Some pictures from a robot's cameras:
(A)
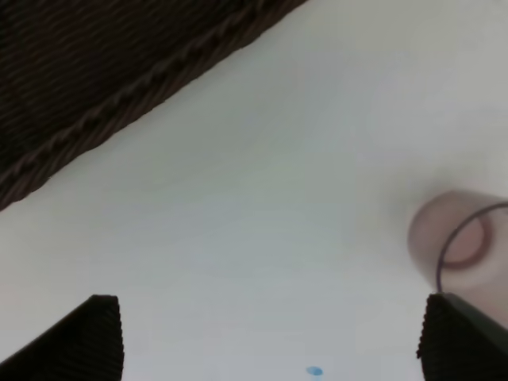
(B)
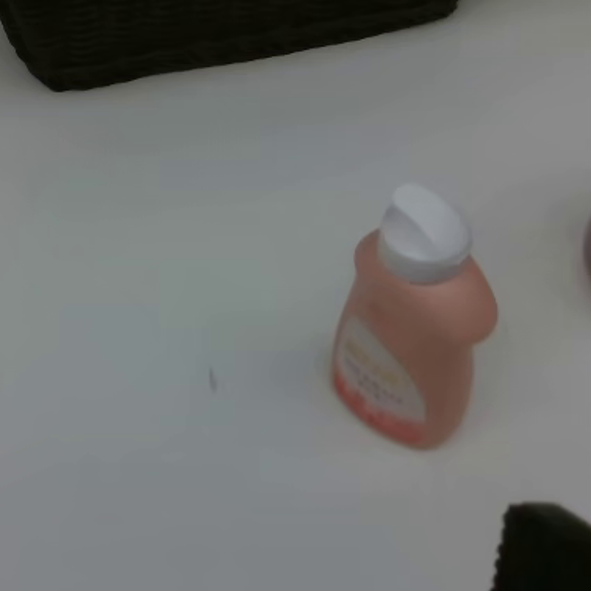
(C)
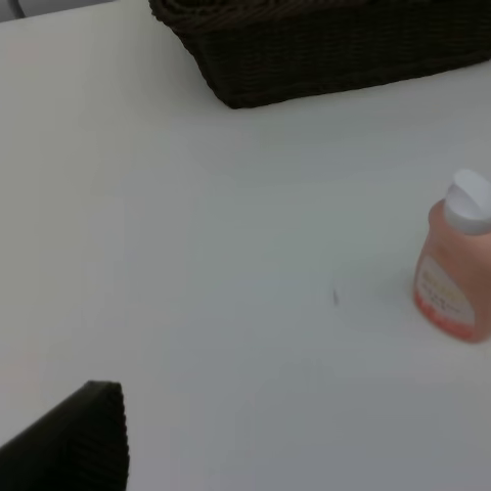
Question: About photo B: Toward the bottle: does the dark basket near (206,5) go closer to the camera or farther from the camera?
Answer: closer

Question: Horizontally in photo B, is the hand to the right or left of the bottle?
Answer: left

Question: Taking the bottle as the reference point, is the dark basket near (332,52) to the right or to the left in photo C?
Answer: left

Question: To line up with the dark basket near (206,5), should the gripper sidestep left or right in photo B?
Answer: right

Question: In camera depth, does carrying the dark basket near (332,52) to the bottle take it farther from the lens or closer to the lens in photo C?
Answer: closer

